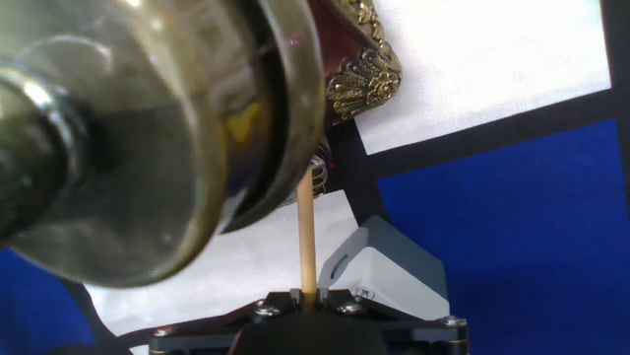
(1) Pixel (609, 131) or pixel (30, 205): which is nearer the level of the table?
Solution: Pixel (609, 131).
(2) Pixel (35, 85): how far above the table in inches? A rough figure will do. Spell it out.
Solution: Ten inches.
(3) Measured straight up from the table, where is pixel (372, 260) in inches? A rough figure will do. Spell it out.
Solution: Two inches.
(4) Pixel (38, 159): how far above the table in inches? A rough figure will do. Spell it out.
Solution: Ten inches.
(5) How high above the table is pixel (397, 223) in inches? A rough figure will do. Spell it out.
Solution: Zero inches.
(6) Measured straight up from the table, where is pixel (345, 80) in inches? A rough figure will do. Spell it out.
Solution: Two inches.
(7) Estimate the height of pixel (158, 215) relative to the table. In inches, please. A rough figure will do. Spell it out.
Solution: Ten inches.
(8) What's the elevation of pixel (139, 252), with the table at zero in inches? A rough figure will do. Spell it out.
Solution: Ten inches.
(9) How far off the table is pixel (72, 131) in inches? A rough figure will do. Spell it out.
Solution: Ten inches.
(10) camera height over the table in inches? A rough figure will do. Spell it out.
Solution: Twelve inches.
